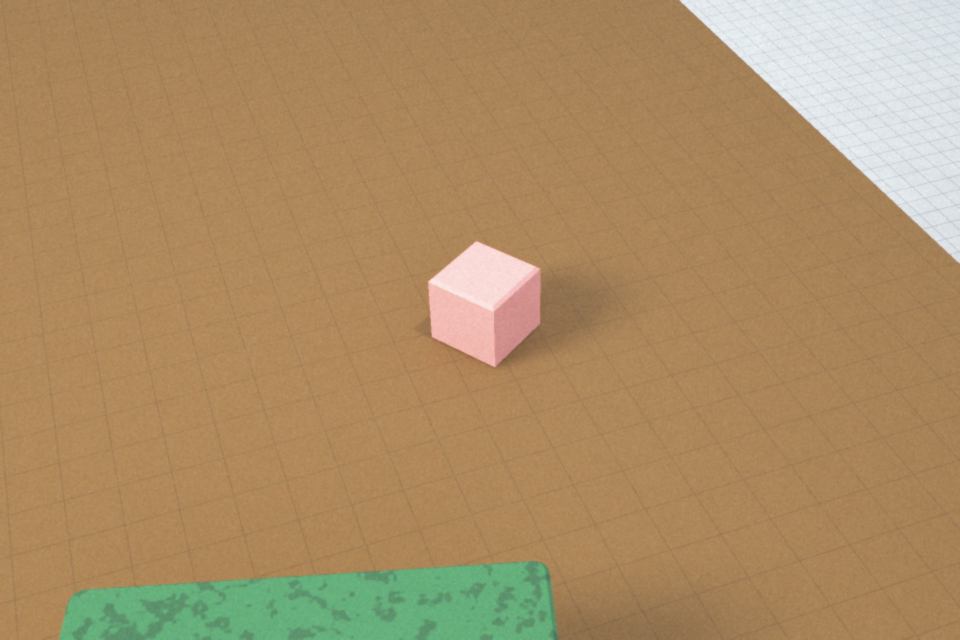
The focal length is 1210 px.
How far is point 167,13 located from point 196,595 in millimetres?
353

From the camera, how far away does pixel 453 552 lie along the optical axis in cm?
31.4

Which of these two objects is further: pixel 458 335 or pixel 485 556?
pixel 458 335

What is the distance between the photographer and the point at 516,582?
0.265m

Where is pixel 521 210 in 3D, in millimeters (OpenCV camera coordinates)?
(15, -38, 426)

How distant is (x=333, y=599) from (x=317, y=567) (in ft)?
0.164

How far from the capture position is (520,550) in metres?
0.314

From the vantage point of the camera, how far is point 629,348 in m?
0.371

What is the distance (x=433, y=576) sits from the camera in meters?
0.267

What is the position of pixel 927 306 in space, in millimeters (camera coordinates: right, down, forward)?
(141, -4, 382)

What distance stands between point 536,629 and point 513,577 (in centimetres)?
1.4

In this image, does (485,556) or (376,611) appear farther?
(485,556)

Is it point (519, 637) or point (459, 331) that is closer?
point (519, 637)

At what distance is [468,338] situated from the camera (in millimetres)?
365

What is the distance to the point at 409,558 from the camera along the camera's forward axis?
313 mm

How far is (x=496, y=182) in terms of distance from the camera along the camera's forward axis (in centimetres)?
44.0

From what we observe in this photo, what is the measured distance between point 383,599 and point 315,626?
1.6 cm
